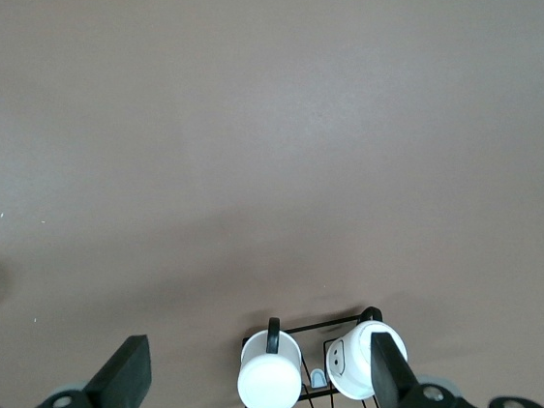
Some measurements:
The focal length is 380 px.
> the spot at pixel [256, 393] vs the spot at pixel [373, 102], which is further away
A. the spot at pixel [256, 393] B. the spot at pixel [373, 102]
B.
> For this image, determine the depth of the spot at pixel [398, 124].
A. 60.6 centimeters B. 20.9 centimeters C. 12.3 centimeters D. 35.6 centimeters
A.
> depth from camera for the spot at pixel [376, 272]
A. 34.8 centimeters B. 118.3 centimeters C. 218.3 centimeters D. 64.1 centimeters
D.
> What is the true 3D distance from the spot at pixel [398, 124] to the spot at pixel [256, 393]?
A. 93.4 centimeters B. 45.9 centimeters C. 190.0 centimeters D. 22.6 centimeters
B.
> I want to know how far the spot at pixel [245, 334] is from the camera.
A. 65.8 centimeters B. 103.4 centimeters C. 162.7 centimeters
A.
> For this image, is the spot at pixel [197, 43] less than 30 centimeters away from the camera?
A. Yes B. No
B.
